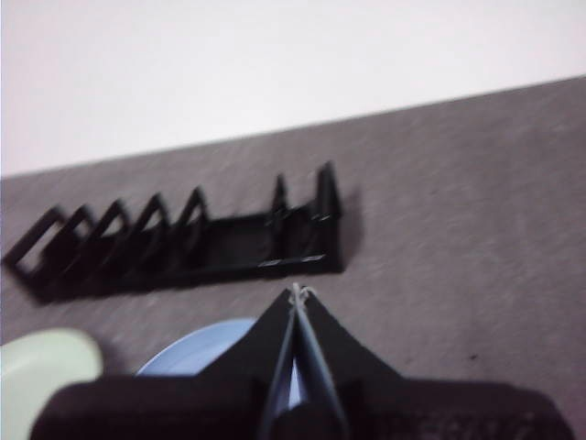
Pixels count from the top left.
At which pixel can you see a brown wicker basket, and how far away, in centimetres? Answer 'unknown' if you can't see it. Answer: unknown
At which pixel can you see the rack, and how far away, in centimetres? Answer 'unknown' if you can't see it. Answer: (184, 240), 54.8 cm
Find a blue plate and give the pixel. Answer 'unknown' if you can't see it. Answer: (206, 348)
